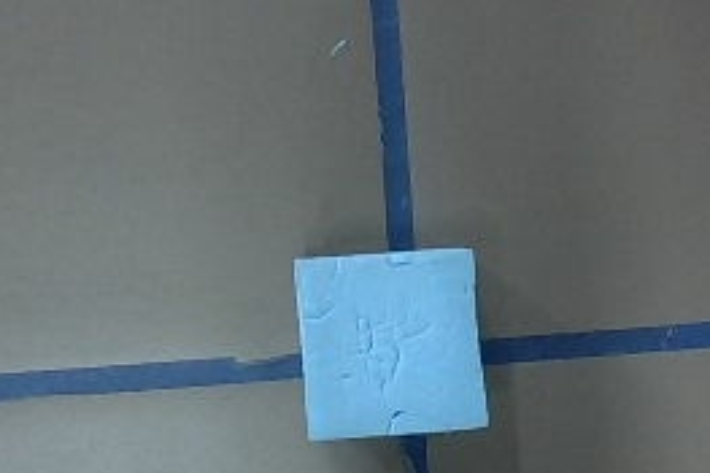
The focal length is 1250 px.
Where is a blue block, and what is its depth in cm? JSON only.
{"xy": [390, 317], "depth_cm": 41.1}
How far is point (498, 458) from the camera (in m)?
0.482
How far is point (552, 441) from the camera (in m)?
0.484
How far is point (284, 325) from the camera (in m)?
0.466
